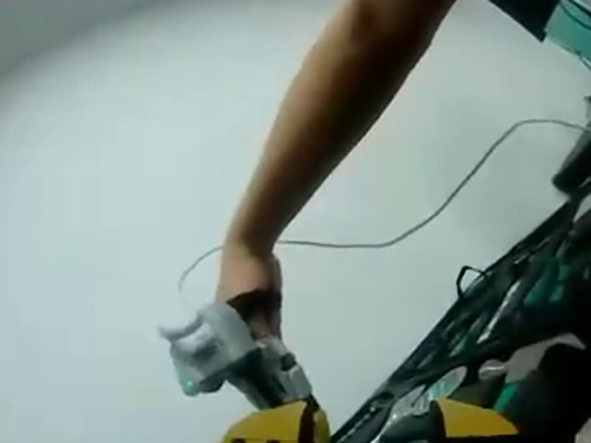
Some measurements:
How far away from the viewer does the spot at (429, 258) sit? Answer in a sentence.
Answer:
The depth of the spot at (429, 258) is 77.8 cm.
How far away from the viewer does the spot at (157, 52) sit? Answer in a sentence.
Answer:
The depth of the spot at (157, 52) is 109.2 cm.
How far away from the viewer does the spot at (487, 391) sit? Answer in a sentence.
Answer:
The depth of the spot at (487, 391) is 16.1 cm.
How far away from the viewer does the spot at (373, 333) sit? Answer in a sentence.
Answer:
The depth of the spot at (373, 333) is 66.1 cm.
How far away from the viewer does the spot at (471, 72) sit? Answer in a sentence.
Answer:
The depth of the spot at (471, 72) is 130.8 cm.
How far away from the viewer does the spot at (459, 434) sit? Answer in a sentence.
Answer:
The depth of the spot at (459, 434) is 7.2 cm.
